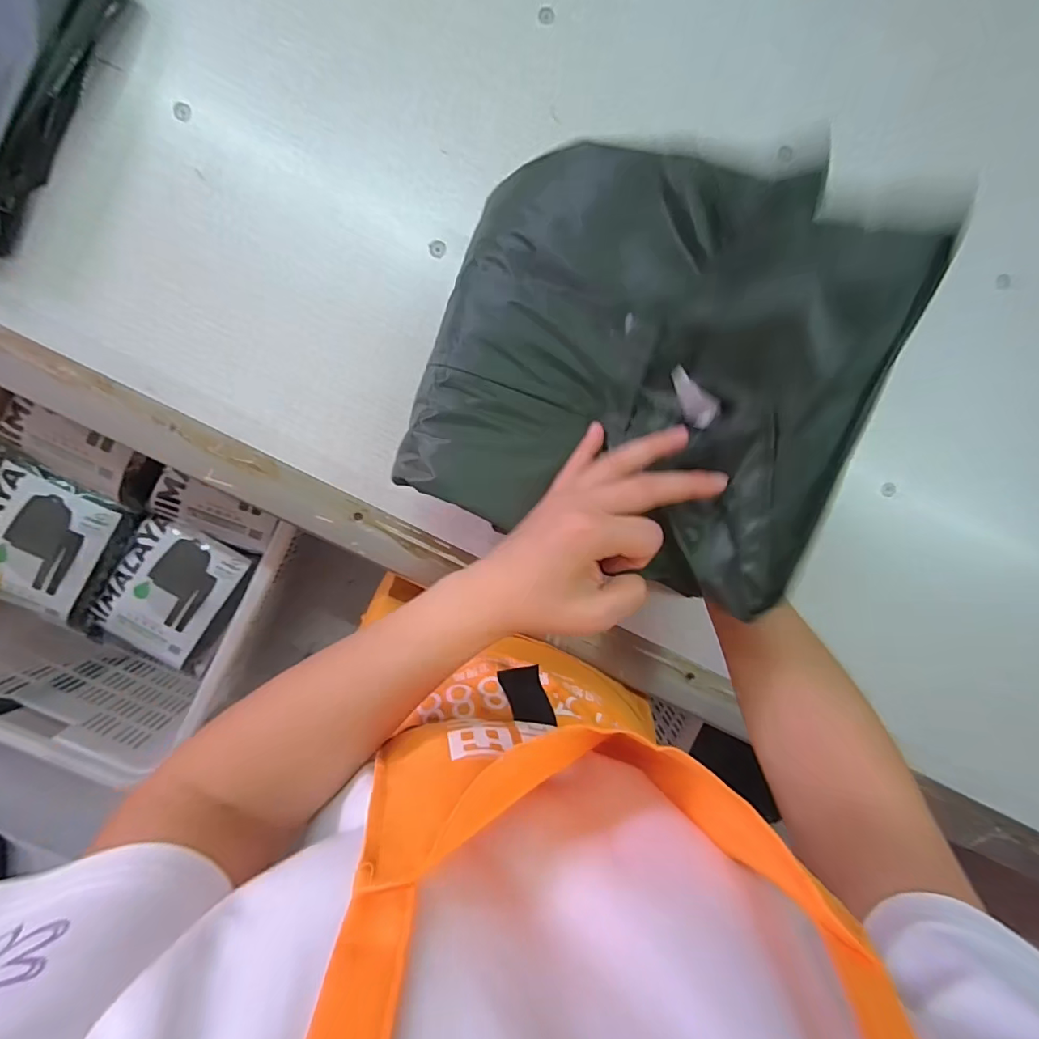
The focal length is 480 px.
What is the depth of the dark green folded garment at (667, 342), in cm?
29.1
